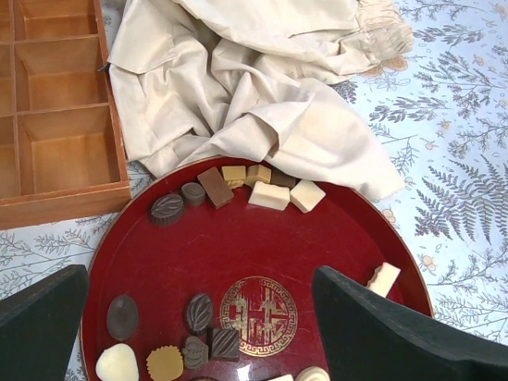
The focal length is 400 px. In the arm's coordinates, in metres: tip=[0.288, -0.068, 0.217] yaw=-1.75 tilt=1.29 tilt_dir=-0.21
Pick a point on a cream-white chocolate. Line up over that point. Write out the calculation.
Cream-white chocolate: at (270, 196)
Going straight down, the gripper lands at: (178, 341)
Gap right in the picture ≈ 0.083 m
Gap up in the picture ≈ 0.133 m
Picture right, in the arm's axes = (cos(yaw), sin(yaw)) = (cos(-1.75), sin(-1.75)) = (-0.178, -0.984)
Picture up, in the arm's axes = (-sin(yaw), cos(yaw)) = (0.984, -0.178)
Move = gap right × picture right + gap up × picture up = 0.083 × (-0.178, -0.984) + 0.133 × (0.984, -0.178) = (0.116, -0.105) m
New position = tip + move = (0.288, -0.068) + (0.116, -0.105) = (0.404, -0.173) m
Length of the move = √(0.116² + (-0.105)²) = 0.156 m
Lined up already (within 0.02 m)? 0.156 ≥ 0.02, so no
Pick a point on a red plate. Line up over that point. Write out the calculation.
Red plate: at (254, 247)
Going straight down, the gripper lands at: (178, 341)
Gap right in the picture ≈ 0.068 m
Gap up in the picture ≈ 0.086 m
Picture right, in the arm's axes = (cos(yaw), sin(yaw)) = (cos(-1.75), sin(-1.75)) = (-0.178, -0.984)
Picture up, in the arm's axes = (-sin(yaw), cos(yaw)) = (0.984, -0.178)
Move = gap right × picture right + gap up × picture up = 0.068 × (-0.178, -0.984) + 0.086 × (0.984, -0.178) = (0.073, -0.082) m
New position = tip + move = (0.288, -0.068) + (0.073, -0.082) = (0.361, -0.150) m
Length of the move = √(0.073² + (-0.082)²) = 0.110 m
Lined up already (within 0.02 m)? 0.110 ≥ 0.02, so no
